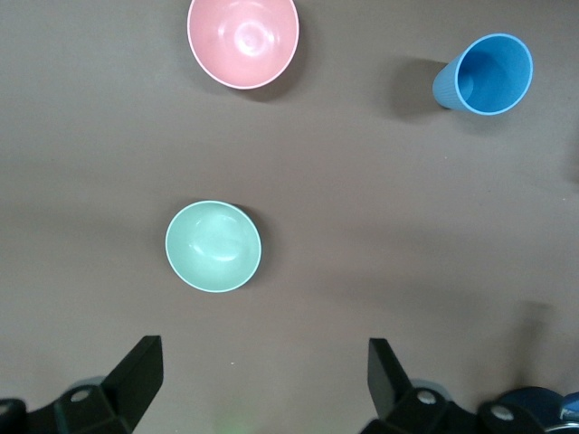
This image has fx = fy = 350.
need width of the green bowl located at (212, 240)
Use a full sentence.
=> The estimated width of the green bowl located at (212, 240) is 134 millimeters.
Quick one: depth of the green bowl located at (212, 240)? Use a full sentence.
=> The distance between the lens and the green bowl located at (212, 240) is 537 millimeters.
